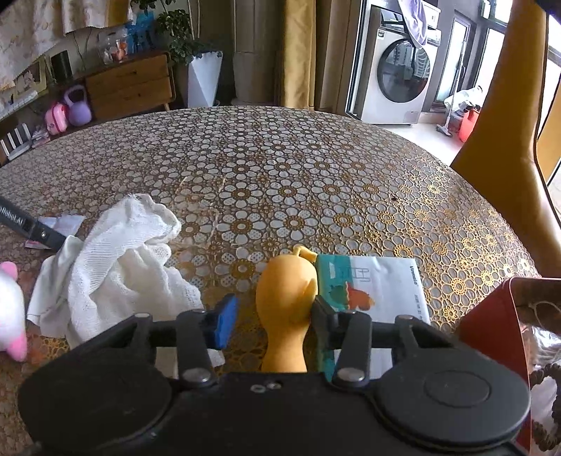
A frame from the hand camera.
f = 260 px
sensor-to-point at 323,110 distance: 139 centimeters
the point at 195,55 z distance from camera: 114 centimeters
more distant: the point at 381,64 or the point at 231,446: The point at 381,64
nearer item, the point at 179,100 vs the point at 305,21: The point at 305,21
